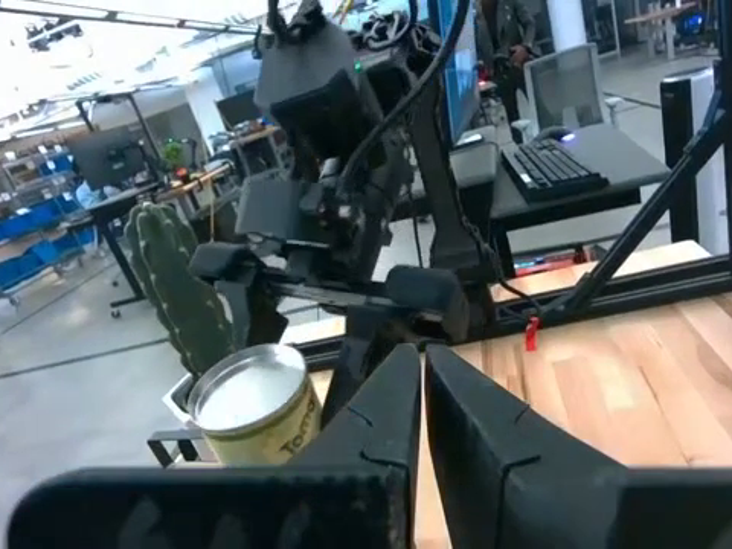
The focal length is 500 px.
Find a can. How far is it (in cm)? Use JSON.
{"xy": [255, 404], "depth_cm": 27.0}
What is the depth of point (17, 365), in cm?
402.6
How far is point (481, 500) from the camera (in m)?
0.066
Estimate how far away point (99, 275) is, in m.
5.802
